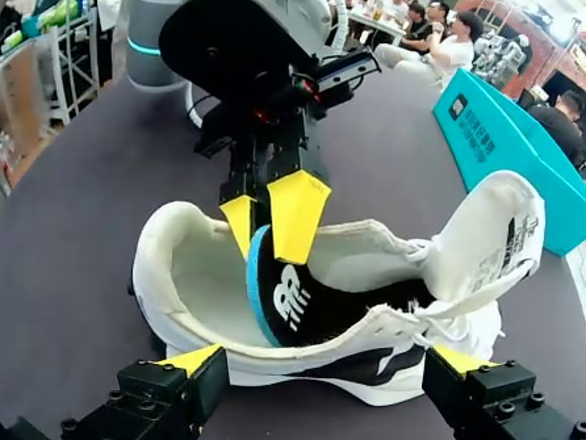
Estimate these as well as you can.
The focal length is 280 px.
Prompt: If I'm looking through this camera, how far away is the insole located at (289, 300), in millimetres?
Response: 125

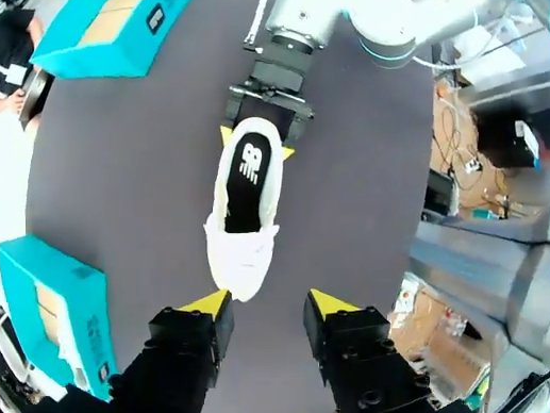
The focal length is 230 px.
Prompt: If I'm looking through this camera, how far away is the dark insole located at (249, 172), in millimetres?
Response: 347

